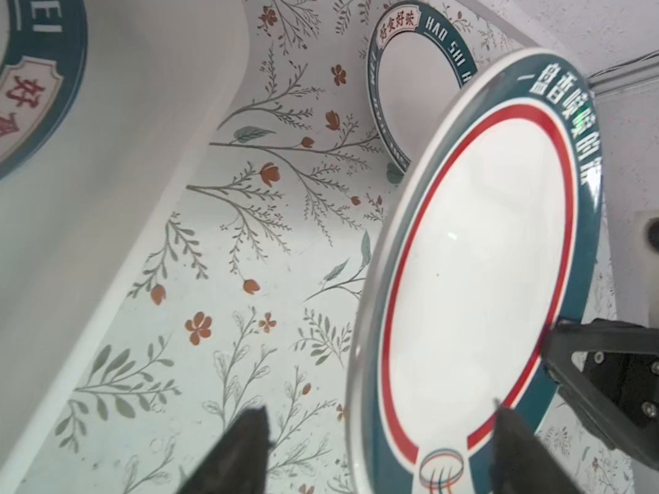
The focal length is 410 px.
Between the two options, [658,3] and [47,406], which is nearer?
[47,406]

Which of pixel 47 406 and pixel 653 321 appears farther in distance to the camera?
pixel 653 321

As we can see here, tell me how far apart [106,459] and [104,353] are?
5.0 centimetres

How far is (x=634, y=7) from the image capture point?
20.46 inches

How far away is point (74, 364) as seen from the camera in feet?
0.55

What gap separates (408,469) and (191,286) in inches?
6.60

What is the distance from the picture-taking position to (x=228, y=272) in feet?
0.91

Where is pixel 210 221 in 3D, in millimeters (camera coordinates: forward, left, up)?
(271, 74, 17)

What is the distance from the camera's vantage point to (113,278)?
0.17 m

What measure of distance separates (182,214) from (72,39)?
103 millimetres

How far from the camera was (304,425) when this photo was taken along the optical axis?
30.7cm

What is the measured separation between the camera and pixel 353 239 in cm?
33.8

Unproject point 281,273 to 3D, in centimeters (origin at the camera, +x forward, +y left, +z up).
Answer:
(29.9, 3.2, -1.5)

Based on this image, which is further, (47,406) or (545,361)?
(545,361)

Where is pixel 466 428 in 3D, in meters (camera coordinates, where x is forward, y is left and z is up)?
(0.180, -0.060, -0.073)

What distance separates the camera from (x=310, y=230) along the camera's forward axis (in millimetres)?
314

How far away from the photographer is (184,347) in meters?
0.26

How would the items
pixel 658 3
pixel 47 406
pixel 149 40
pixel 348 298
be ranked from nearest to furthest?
1. pixel 47 406
2. pixel 149 40
3. pixel 348 298
4. pixel 658 3

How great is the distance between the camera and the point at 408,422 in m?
0.15

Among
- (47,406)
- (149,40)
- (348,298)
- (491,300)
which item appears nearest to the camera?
(47,406)

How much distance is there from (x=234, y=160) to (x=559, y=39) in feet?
2.01

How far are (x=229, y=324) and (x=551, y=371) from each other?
19.2cm

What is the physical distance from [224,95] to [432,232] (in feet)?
0.41
